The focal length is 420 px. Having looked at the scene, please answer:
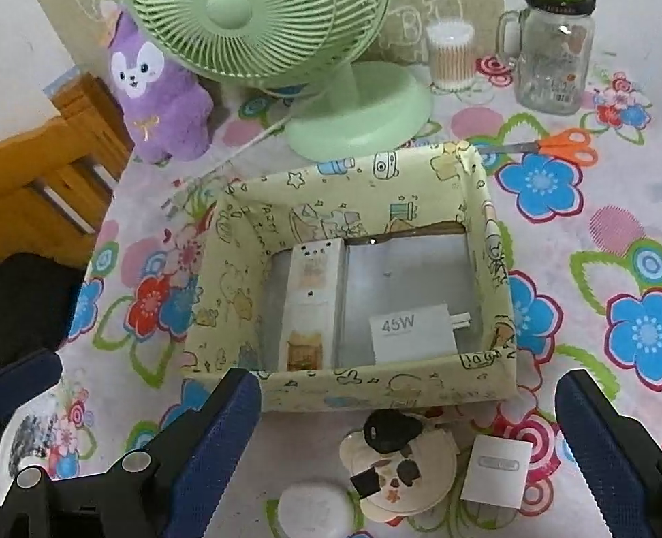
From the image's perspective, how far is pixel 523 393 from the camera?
0.27m

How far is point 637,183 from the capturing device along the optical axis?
31.7 cm

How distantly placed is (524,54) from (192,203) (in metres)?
0.40

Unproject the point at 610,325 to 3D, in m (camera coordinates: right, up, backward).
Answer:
(0.211, -0.045, -0.267)

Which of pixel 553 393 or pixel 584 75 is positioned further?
pixel 584 75

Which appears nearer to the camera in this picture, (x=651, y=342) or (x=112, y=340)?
(x=651, y=342)

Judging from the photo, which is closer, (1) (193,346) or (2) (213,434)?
(2) (213,434)

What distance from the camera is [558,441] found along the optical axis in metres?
0.24

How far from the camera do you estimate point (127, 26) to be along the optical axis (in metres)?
0.41

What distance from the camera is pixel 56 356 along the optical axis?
0.18 meters

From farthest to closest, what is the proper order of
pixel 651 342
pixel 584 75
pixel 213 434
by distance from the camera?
1. pixel 584 75
2. pixel 651 342
3. pixel 213 434

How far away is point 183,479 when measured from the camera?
0.07 meters

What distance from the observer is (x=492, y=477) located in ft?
0.74

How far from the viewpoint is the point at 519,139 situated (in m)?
0.39

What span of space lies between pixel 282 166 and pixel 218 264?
0.20 m

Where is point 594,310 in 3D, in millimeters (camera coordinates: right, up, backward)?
(202, -34, -277)

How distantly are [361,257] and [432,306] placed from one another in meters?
0.09

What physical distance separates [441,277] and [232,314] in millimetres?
164

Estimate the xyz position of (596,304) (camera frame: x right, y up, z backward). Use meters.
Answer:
(0.206, -0.029, -0.279)

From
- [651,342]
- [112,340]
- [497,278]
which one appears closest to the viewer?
[497,278]

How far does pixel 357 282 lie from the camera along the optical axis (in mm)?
346

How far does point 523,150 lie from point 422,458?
0.998 ft

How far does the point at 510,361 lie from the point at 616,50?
52.3 centimetres
